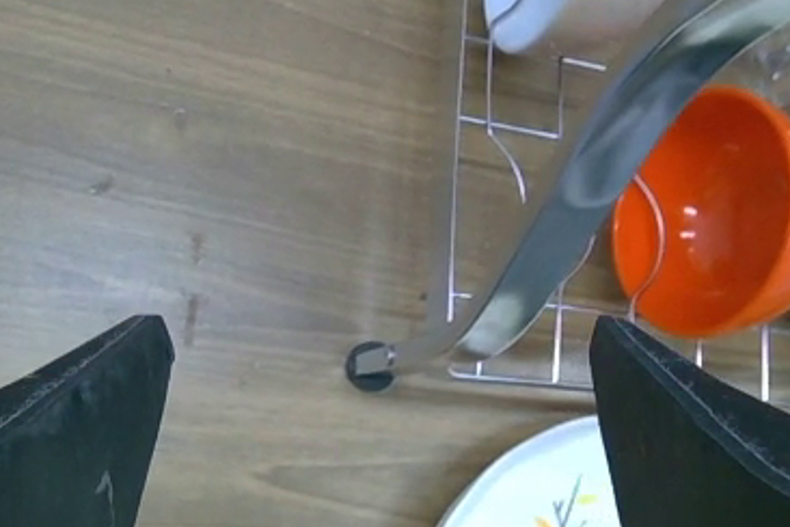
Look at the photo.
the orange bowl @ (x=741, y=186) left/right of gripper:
right
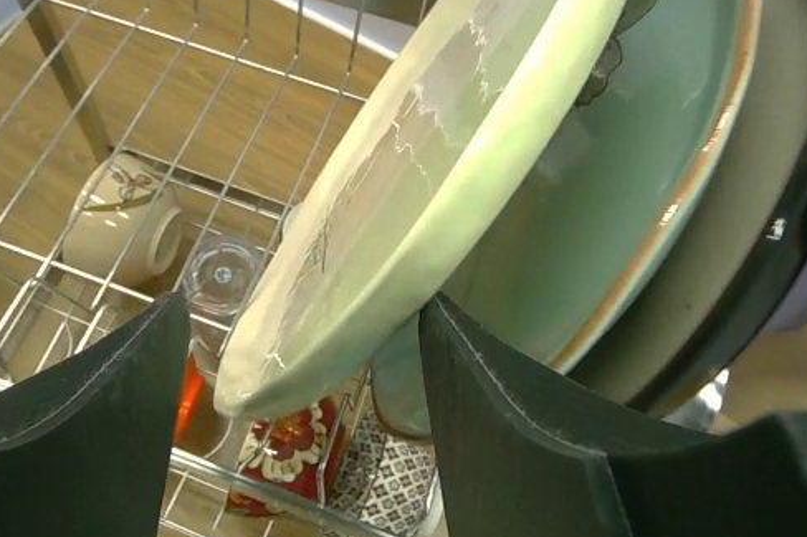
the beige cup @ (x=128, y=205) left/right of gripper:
left
